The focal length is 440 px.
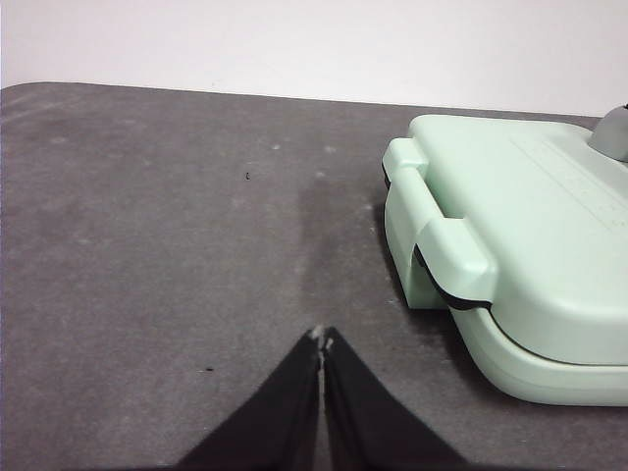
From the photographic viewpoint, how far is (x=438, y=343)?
10.99 inches

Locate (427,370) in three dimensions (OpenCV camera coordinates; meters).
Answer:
(0.062, 0.079, 0.261)

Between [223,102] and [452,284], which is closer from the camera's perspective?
[452,284]

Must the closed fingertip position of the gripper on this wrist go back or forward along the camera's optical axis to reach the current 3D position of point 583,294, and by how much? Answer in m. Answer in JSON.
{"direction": "forward", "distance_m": 0.070}

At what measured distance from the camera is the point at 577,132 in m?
0.372

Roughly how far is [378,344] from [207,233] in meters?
0.167

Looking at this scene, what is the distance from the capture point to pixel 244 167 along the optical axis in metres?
0.466

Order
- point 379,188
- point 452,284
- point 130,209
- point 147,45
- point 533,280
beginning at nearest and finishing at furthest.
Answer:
point 533,280, point 452,284, point 130,209, point 379,188, point 147,45

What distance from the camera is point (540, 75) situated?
0.697 meters

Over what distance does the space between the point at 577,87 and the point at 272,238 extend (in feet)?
2.029

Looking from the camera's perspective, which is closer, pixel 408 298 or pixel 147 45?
pixel 408 298

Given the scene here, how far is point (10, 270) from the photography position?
301mm

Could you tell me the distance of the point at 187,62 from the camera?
64.0 centimetres

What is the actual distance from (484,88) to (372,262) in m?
0.487

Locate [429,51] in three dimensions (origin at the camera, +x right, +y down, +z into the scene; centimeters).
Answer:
(16.0, -27.4, 66.3)

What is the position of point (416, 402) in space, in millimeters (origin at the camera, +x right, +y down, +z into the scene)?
(51, 90, 242)

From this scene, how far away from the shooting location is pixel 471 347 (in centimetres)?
23.9

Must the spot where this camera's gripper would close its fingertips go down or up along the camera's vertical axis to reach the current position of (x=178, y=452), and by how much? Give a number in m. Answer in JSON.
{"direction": "down", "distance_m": 0.071}

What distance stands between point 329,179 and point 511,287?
27.9 cm

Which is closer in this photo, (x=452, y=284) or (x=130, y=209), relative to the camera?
(x=452, y=284)

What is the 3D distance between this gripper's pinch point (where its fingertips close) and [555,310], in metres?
0.119

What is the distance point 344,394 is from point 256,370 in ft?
0.581

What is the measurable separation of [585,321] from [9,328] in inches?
11.87

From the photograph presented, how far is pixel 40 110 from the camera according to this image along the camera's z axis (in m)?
0.549

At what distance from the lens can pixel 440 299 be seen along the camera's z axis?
286 millimetres

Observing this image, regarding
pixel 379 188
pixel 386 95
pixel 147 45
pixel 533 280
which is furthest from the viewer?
pixel 386 95

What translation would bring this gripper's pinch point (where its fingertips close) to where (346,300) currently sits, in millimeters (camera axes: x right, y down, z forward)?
(16, 15, 183)
